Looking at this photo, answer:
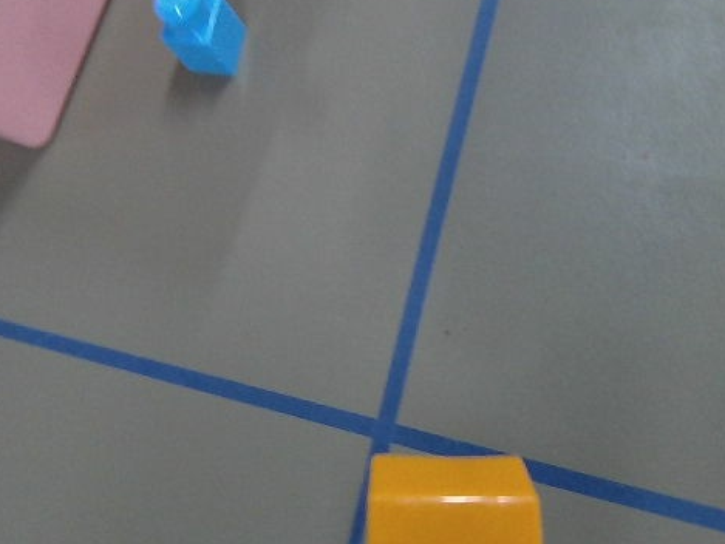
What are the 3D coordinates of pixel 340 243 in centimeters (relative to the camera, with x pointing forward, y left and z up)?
(39.7, 1.2, 1.6)

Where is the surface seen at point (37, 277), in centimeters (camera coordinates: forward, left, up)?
(43.7, 19.5, -0.3)

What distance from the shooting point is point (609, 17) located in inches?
15.28

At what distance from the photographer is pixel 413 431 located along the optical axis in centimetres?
36.7

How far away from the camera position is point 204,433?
1.287 ft

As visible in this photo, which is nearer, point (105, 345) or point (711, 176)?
point (711, 176)

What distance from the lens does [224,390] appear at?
0.39m

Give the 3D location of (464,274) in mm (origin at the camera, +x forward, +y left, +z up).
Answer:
(378, -54, -1)

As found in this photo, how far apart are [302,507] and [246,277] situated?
129 mm

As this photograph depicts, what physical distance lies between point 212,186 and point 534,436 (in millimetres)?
229

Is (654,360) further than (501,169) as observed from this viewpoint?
No

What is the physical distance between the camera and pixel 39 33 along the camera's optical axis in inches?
16.40

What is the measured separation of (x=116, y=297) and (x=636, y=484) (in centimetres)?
30.0

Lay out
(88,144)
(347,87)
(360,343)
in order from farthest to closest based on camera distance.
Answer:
(88,144) → (347,87) → (360,343)

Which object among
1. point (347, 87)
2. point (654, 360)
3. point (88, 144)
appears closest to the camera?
point (654, 360)

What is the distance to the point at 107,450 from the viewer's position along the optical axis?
15.87 inches

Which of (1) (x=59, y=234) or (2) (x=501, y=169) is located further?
(1) (x=59, y=234)

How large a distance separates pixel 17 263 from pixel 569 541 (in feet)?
1.16

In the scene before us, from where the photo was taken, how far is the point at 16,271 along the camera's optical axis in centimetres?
44.2

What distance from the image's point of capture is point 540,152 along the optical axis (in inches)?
15.04

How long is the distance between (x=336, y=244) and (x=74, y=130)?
188 millimetres

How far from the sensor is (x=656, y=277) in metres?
0.35

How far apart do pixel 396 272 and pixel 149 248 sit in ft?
0.49
